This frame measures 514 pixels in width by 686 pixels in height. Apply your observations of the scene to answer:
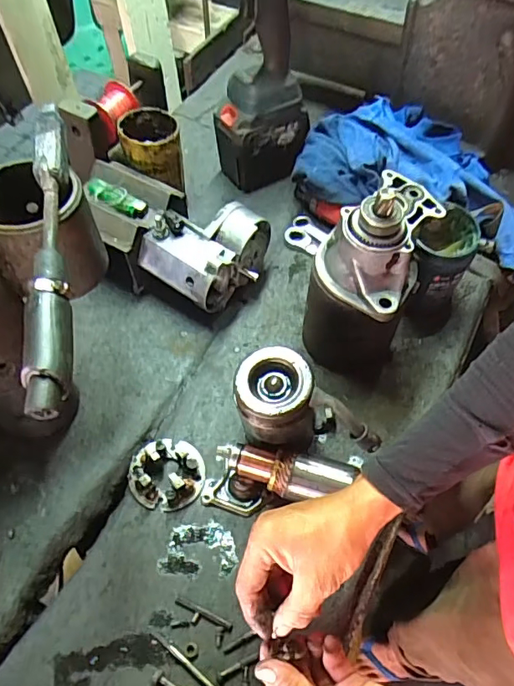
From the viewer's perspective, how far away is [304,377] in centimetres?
47.3

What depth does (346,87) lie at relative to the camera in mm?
912

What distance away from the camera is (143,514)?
1.695ft

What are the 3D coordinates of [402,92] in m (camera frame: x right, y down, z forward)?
(0.218, -0.357, 0.814)

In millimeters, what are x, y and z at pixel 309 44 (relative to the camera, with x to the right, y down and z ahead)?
(84, -436, 858)

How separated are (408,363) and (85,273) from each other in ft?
1.256

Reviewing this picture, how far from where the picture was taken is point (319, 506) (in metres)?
0.370

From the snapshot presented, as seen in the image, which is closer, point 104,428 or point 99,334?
point 104,428

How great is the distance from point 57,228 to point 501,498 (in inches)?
17.98

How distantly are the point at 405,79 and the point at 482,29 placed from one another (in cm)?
11.4

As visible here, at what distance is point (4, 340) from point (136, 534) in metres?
0.223

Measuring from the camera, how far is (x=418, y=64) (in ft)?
2.551

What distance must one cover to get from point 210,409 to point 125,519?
6.11 inches

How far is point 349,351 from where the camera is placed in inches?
23.55

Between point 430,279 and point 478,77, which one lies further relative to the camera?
point 478,77

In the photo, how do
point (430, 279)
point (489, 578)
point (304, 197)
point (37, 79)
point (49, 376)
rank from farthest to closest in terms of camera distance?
point (37, 79), point (304, 197), point (430, 279), point (489, 578), point (49, 376)

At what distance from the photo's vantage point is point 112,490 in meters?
0.540

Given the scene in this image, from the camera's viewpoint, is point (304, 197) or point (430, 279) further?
point (304, 197)

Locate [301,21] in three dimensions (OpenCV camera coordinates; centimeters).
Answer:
(7.0, -45.6, 83.7)

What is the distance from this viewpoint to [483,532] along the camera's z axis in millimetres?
502

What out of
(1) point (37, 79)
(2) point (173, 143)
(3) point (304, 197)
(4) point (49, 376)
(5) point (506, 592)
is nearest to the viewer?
(4) point (49, 376)

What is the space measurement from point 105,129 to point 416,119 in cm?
45.0

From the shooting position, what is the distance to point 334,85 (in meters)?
0.912
